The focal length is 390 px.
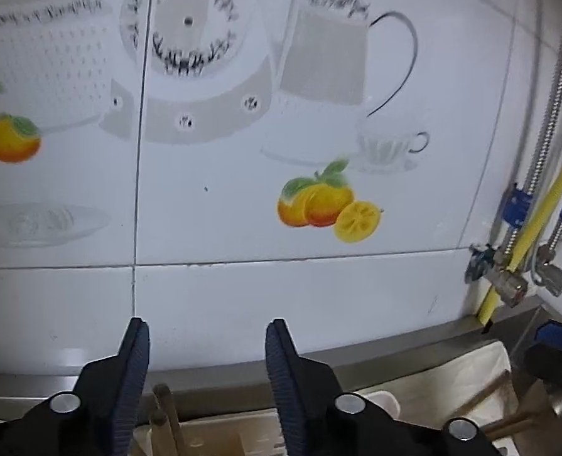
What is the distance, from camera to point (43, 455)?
0.055 metres

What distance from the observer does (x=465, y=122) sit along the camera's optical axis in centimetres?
31.8

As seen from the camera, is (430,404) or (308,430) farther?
(430,404)

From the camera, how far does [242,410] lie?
1.054ft

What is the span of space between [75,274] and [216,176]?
11.8cm

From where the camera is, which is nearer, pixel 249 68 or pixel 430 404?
pixel 249 68

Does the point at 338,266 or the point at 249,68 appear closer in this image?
the point at 249,68

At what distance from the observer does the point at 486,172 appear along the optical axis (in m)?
0.363

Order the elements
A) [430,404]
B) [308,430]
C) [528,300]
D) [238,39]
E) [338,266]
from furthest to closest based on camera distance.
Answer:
1. [528,300]
2. [430,404]
3. [338,266]
4. [238,39]
5. [308,430]

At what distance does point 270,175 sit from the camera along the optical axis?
263 millimetres

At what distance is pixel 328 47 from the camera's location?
0.236 meters

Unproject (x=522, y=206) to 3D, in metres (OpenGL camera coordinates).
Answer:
(0.266, 0.024, -0.362)

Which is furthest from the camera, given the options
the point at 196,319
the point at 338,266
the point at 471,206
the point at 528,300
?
the point at 528,300

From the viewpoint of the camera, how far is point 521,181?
397mm

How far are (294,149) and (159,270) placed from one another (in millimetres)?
126

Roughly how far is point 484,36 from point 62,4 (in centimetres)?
33.3

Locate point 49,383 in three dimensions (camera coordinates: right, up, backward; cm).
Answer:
(-18.4, -13.0, -25.6)

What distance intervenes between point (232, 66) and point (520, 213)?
1.104 ft

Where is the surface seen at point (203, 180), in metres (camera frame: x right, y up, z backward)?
(-0.049, 0.030, -0.244)

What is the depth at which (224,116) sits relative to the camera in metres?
0.231

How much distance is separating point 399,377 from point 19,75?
0.469m

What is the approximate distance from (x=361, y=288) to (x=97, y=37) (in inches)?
11.75

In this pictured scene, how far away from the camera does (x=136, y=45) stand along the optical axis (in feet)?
0.619
